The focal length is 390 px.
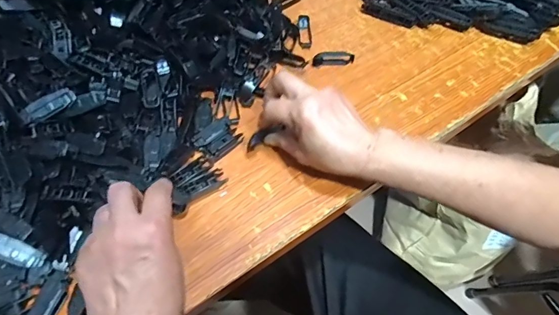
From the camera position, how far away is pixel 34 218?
36.5 centimetres

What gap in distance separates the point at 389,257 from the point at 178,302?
12.80 inches

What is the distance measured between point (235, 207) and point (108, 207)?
0.130 meters

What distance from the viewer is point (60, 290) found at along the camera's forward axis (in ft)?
1.173

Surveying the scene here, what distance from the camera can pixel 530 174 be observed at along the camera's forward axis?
31.8 centimetres

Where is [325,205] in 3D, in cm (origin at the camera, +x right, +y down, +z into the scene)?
(5.0, 5.1, 41.5)

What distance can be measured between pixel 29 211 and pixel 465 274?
0.822m

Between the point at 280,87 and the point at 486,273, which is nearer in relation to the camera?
the point at 280,87

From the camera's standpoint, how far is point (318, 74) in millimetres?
516

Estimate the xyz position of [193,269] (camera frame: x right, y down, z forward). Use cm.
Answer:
(-8.0, 10.5, 37.2)

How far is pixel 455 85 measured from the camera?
50.2 cm

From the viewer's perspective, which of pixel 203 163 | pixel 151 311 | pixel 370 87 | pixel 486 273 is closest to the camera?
pixel 151 311

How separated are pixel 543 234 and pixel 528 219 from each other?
0.054 ft

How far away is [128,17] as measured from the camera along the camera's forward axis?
1.543 feet

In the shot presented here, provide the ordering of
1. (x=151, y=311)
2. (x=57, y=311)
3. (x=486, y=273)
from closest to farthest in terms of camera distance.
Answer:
(x=151, y=311) < (x=57, y=311) < (x=486, y=273)

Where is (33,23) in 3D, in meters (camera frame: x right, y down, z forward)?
(-0.280, -0.153, 0.460)

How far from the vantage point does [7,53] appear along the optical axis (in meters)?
0.421

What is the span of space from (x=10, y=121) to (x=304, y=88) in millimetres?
280

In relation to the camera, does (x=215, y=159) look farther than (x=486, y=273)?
No

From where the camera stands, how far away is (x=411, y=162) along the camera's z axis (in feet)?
1.184

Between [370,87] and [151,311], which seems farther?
[370,87]

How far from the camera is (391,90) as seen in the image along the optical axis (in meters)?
0.496

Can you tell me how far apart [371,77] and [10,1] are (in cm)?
43.1
